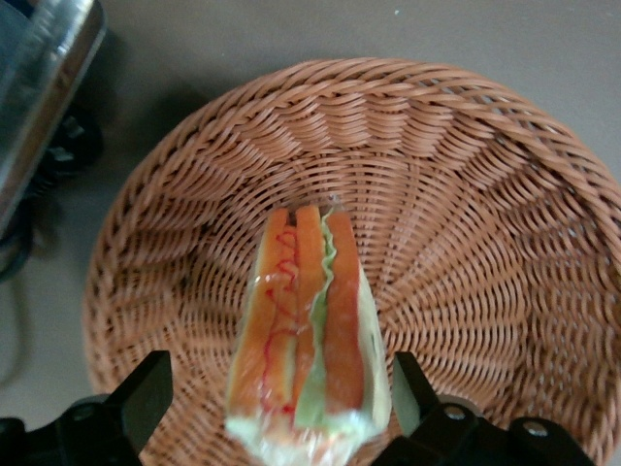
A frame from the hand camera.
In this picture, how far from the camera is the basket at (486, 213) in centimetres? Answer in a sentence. The z-distance from the camera to the basket is 21.9 cm.
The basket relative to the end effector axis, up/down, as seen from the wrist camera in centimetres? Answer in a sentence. Seen from the wrist camera, the basket sits off the gripper axis vertically, at 5.7 cm up.
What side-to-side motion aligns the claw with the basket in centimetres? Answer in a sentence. Taken left-right from the claw, the basket is located 11.4 cm to the right.
